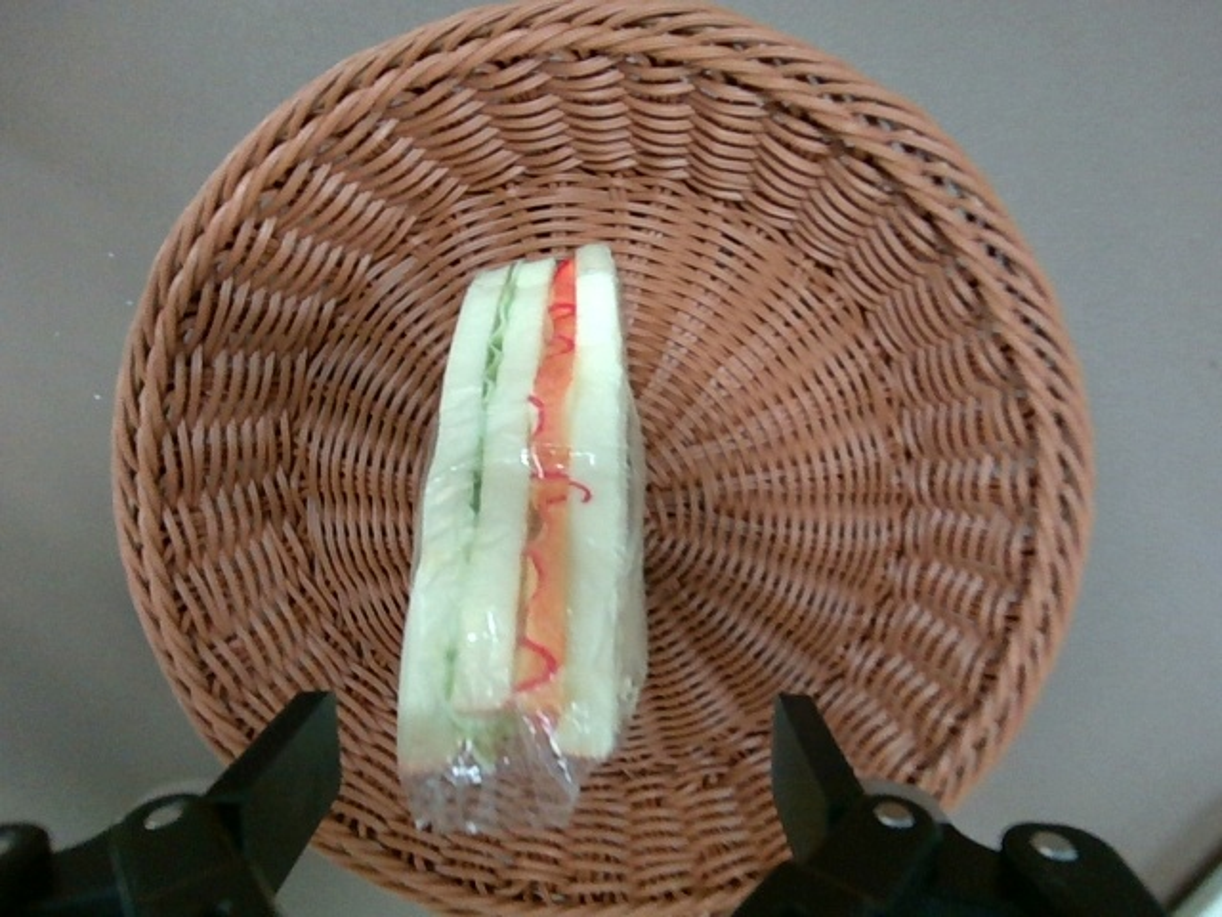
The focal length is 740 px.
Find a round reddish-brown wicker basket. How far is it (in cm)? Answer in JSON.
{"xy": [860, 459], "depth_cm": 25.4}
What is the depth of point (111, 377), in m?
0.27
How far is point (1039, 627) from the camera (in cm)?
22.0
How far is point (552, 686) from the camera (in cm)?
15.8
